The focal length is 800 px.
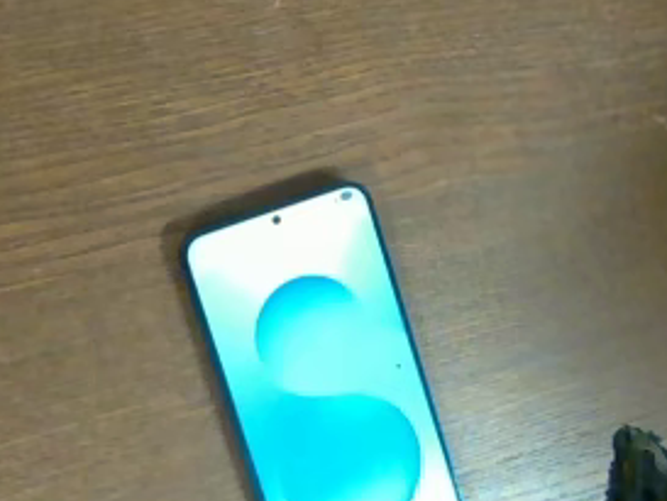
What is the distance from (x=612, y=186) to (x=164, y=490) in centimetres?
22.3

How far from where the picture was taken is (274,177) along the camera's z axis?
30.2 centimetres

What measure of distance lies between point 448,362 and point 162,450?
11.8 cm

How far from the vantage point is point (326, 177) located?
309mm

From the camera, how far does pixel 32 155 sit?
0.888ft

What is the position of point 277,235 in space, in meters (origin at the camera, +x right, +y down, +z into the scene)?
(-0.021, -0.006, 0.292)

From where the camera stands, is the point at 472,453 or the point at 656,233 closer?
the point at 472,453

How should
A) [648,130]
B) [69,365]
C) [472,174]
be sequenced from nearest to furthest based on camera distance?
[69,365], [472,174], [648,130]

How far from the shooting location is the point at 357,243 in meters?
0.303

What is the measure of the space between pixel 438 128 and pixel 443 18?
0.147 ft

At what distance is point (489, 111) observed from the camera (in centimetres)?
33.2

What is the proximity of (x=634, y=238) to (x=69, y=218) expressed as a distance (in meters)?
0.238

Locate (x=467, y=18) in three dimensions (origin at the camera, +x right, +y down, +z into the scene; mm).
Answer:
(54, -95, 327)

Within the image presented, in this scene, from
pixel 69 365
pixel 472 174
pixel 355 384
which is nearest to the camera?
pixel 69 365

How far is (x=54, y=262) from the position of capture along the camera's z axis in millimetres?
275

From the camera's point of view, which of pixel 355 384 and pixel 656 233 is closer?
pixel 355 384

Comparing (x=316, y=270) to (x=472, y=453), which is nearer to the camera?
(x=316, y=270)

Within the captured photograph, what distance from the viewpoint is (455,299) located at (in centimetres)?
33.0

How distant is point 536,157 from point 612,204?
0.136 feet

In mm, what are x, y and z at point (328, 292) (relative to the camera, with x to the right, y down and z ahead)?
(-3, 15, 300)

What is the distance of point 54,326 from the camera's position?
0.906 ft

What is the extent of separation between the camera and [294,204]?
294 millimetres

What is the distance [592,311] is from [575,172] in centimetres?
6.0
